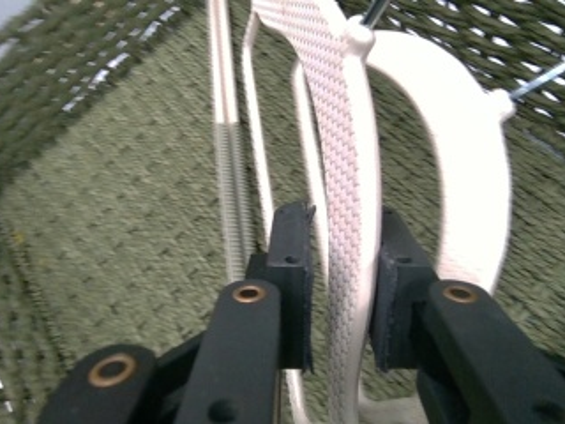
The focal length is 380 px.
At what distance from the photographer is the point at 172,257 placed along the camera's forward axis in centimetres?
21.6

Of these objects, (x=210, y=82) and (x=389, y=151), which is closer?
(x=389, y=151)

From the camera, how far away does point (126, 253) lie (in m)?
0.226

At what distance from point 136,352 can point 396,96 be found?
0.624 feet

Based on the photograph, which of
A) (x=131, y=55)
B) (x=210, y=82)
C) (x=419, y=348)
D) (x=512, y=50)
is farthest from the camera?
(x=131, y=55)

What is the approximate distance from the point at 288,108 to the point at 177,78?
8.7 cm

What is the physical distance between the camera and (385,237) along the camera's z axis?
0.085 m

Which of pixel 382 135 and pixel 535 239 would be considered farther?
pixel 382 135

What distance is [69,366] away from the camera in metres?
0.212

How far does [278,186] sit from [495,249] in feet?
0.424

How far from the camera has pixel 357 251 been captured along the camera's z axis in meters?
0.080

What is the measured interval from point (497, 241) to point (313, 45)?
0.225ft

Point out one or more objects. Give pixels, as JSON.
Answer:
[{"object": "cream hanger", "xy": [343, 177]}]

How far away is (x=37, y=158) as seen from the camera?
274 millimetres

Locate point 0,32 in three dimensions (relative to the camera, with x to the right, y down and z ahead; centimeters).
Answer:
(-16.1, -10.2, 22.2)

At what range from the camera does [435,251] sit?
0.176 m

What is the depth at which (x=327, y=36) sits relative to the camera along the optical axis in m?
0.079

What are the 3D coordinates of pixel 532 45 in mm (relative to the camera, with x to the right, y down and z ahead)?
(98, -65, 146)
